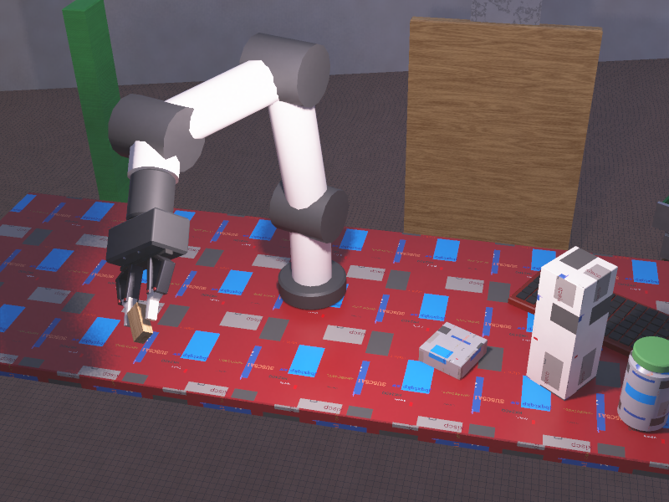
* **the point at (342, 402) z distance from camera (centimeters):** 130
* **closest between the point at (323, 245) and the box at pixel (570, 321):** box at pixel (570, 321)
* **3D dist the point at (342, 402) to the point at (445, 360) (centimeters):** 17
